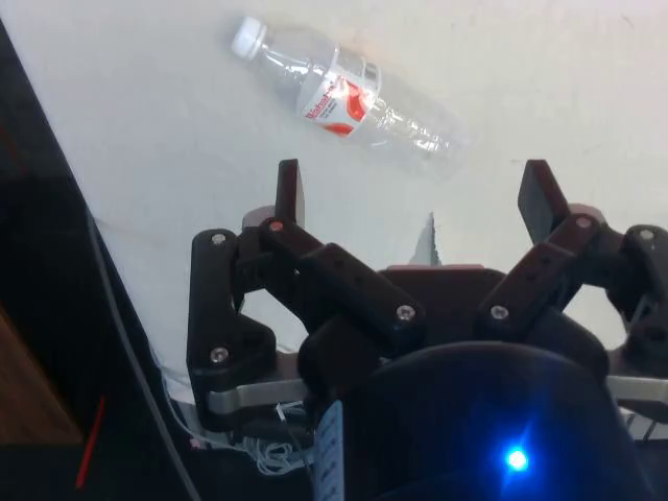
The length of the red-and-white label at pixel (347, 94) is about 65 mm.
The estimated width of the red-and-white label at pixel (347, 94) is 45 mm.
